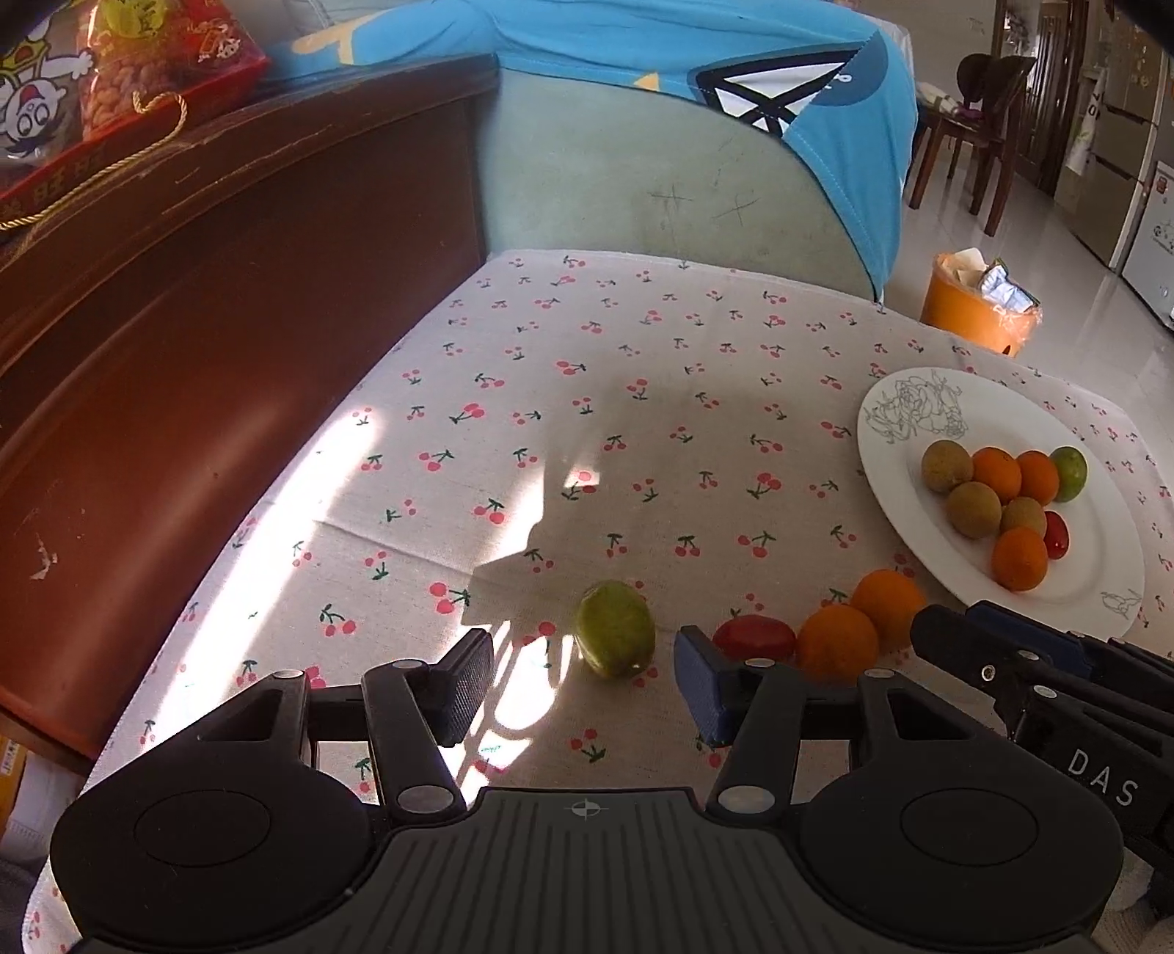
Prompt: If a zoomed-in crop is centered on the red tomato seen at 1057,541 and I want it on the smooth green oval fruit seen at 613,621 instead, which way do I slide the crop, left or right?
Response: Left.

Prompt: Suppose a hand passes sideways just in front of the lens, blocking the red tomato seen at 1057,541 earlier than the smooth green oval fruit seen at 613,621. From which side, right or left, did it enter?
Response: Right.

